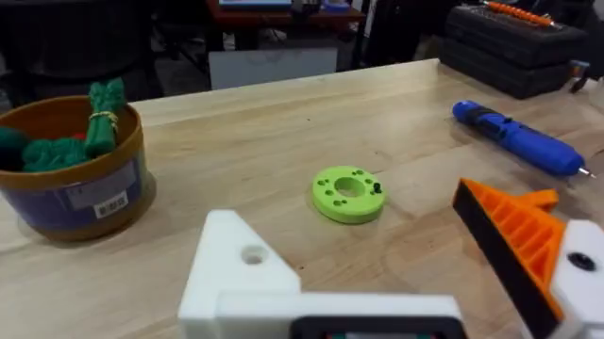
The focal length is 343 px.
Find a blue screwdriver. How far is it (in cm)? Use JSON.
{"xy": [519, 140], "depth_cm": 51.9}
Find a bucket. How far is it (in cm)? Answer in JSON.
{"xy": [76, 184], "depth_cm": 29.8}
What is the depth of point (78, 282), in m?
0.31
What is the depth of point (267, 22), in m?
1.44
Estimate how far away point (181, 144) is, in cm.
49.7
